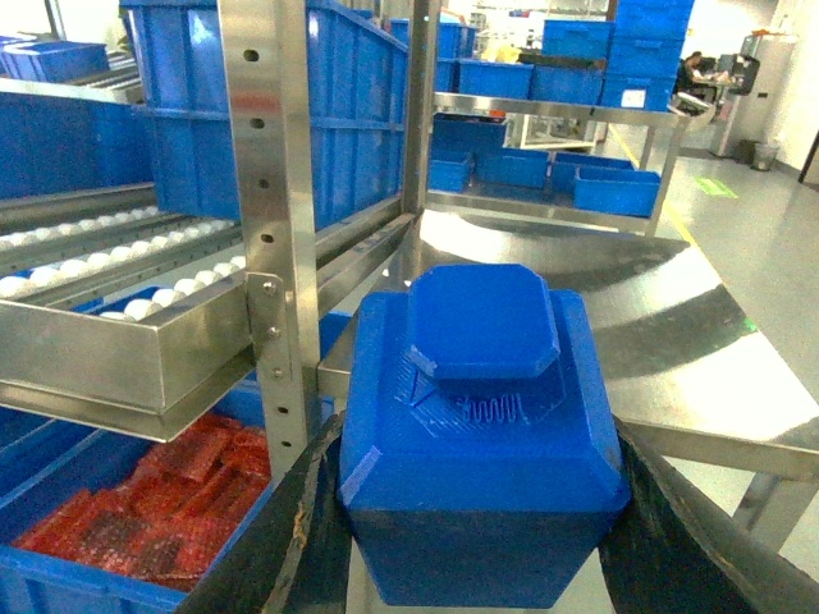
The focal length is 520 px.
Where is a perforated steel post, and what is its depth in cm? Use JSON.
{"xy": [275, 230], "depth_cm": 45.6}
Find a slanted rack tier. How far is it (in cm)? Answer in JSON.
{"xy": [117, 347], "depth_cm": 38.2}
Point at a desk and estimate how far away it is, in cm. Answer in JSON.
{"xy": [666, 321], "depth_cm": 71.1}
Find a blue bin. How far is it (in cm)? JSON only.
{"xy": [77, 568], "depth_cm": 60.8}
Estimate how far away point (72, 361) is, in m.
0.394
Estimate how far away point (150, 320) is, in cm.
38.5
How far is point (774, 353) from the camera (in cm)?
64.4
